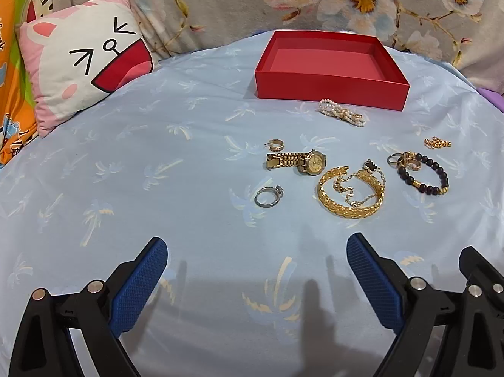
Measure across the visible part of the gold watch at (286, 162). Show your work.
Physical size ≈ 5.6 cm
Endpoints: (266, 162), (325, 162)
Apparent size = 325 - 266 = 59 px
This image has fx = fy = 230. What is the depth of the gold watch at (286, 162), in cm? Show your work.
Distance = focal length · physical size / apparent size = 230 · 5.6 / 59 = 21.8 cm
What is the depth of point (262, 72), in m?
0.33
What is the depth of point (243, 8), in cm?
49.9
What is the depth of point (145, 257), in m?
0.09
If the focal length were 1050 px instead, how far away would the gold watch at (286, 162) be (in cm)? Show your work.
Distance = focal length · physical size / apparent size = 1050 · 5.6 / 59 = 99.7 cm
